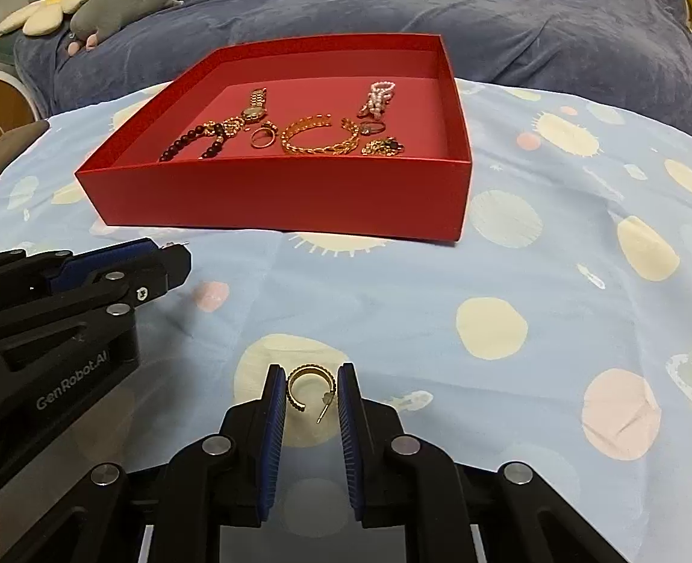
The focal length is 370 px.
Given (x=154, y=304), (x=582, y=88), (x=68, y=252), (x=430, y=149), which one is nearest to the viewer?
(x=68, y=252)

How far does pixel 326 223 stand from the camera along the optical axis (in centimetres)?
19.6

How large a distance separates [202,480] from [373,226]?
0.501ft

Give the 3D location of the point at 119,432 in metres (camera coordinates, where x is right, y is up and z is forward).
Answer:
(-0.100, -0.069, 0.134)

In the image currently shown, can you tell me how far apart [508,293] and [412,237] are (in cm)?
5.8

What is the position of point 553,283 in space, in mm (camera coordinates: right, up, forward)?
(111, -1, 175)

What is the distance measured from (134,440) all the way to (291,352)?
0.082m

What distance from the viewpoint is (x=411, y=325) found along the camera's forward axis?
166 millimetres

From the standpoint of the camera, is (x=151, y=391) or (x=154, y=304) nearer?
(x=151, y=391)

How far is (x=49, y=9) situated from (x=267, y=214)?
139.7 cm

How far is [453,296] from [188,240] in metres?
0.153

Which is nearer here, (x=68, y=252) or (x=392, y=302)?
(x=68, y=252)

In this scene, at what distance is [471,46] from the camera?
630mm

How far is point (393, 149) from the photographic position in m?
0.244

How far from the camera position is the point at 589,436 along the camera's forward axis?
124mm

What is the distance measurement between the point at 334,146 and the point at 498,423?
197 millimetres

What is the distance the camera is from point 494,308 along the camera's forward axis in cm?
16.9

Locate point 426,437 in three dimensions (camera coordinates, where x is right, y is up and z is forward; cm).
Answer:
(3.2, -6.0, 13.3)

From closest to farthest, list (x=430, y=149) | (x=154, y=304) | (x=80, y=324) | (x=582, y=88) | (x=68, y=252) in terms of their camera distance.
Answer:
(x=80, y=324) < (x=68, y=252) < (x=154, y=304) < (x=430, y=149) < (x=582, y=88)

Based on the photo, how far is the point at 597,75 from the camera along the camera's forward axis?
23.02 inches

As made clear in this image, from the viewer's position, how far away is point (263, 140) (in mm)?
278

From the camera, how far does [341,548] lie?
0.107 meters
